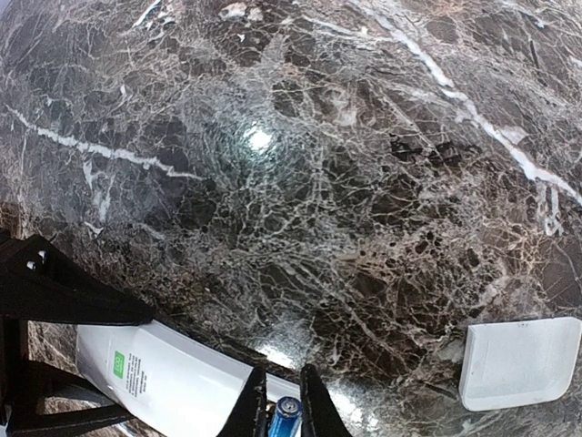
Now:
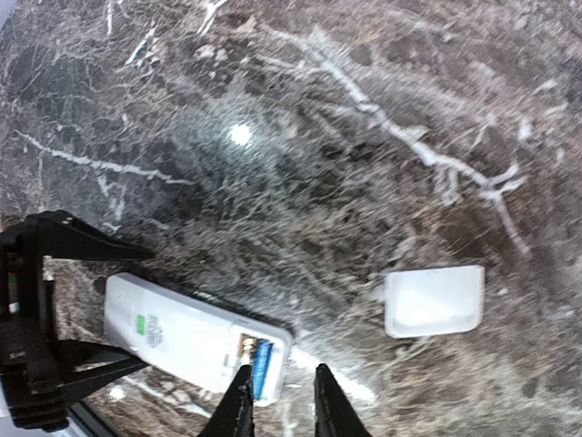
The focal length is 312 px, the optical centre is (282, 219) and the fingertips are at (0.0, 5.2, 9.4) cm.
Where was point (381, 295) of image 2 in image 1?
[455, 354]
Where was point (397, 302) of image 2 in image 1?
[478, 365]
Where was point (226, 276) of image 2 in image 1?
[241, 313]
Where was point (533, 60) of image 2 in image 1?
out of view
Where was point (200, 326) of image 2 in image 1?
[199, 381]
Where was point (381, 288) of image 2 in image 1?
[456, 345]
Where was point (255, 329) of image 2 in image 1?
[277, 390]
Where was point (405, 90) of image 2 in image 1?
[498, 79]
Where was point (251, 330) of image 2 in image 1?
[270, 391]
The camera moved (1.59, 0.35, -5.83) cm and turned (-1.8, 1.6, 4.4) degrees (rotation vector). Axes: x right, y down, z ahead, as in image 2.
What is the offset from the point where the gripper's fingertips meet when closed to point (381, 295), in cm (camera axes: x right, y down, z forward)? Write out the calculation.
In image 1: (455, 354)
Lens distortion: too large to triangulate
Estimated depth ≈ 17.0 cm
Right of the camera ≈ 5.7 cm
Down from the camera ≈ 4.4 cm
Offset = (right, down, depth) − fingertips = (5.7, 4.4, 17.0) − (0.0, 5.2, 9.4) = (5.7, -0.8, 7.6) cm
Between the fingers? no
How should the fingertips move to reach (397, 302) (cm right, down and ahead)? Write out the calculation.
In image 1: (478, 365)
Lens distortion: too large to triangulate
Estimated depth ≈ 16.1 cm
Right of the camera ≈ 6.4 cm
Down from the camera ≈ 4.6 cm
Offset = (right, down, depth) − fingertips = (6.4, 4.6, 16.1) − (0.0, 5.2, 9.4) = (6.4, -0.6, 6.7) cm
Between the fingers? no
